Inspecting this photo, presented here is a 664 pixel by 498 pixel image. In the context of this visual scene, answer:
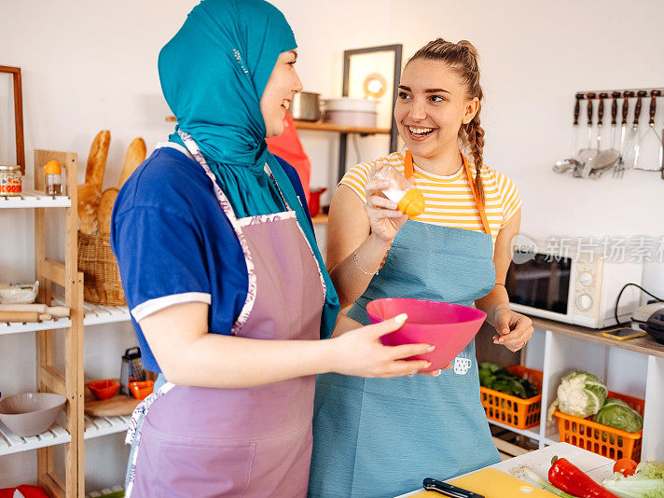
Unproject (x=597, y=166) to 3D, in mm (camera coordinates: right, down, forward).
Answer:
(1084, -337, 2821)

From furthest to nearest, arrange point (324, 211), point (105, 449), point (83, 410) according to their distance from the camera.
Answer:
point (324, 211), point (105, 449), point (83, 410)

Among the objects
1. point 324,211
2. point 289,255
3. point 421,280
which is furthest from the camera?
point 324,211

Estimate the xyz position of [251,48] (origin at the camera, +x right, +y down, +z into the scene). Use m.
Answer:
(-0.13, -0.32, 1.10)

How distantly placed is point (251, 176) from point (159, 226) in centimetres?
25

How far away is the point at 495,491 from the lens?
129 centimetres

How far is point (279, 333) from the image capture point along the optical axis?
1.15 meters

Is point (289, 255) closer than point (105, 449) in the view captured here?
Yes

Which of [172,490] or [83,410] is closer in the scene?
[172,490]

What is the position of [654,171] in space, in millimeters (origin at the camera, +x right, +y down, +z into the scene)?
(1254, -303, 2684)

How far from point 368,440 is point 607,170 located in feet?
6.01

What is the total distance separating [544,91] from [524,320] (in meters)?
1.73

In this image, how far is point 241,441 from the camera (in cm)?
114

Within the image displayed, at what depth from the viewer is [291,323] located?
118 cm

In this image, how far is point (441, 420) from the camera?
5.07ft

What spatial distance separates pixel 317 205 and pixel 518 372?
3.92 feet

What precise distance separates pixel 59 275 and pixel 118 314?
25 cm

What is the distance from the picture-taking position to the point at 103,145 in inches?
102

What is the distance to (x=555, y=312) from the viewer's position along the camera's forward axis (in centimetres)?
270

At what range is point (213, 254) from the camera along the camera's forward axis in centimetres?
106

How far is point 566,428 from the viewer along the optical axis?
2.70 meters

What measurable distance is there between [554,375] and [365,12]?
2.06 metres

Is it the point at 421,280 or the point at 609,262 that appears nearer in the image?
the point at 421,280
